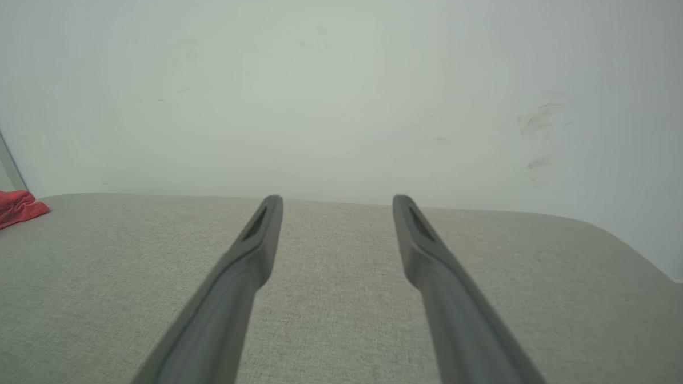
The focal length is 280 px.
Who's closer to the camera, the spot at pixel (299,299) or the spot at pixel (116,94)?
The spot at pixel (299,299)
Give the depth of the spot at pixel (420,182) relative to the camera. A rough figure will do. Write numbers in words.
Sixty-five centimetres
How far back from the lens is the spot at pixel (130,2)? A rough figure will do. Write numbers in words.
Fifty-seven centimetres
Determine whether the spot at pixel (163,104) or the spot at pixel (83,288) is closer to the camera.
The spot at pixel (83,288)
Depth reading at the spot at pixel (155,167)? A rough figure will do. Write numbers in words.
Seventy-three centimetres
I want to know how far the spot at pixel (299,299) is from the spot at pixel (163,104). A rough figure will do. Write numbers in words.
Sixty-three centimetres
Using depth, how far is the spot at pixel (130,2) from the spot at pixel (116,94)? A rough figure will do. Write numbers in words.
Twenty-two centimetres
